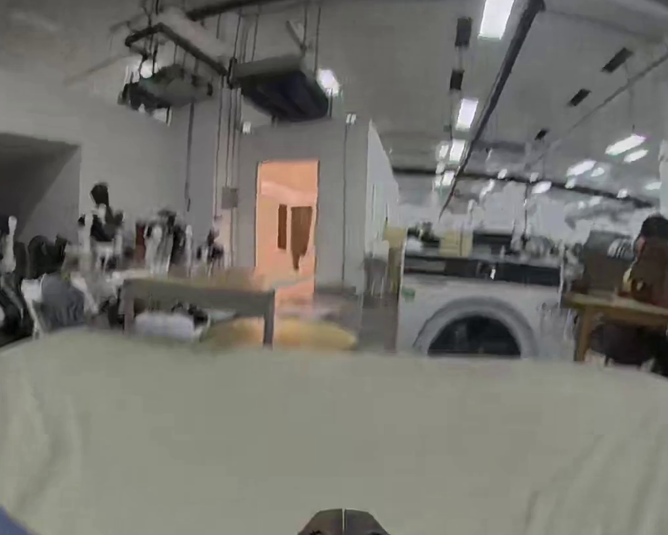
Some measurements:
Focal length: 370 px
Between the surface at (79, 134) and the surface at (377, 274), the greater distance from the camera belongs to the surface at (377, 274).
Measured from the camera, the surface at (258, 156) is 21 ft away.
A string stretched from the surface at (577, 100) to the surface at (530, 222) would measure 11 ft.
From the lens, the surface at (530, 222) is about 24 ft away.
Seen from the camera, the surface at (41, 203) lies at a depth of 14 ft.
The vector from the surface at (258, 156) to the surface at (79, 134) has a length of 10 ft.
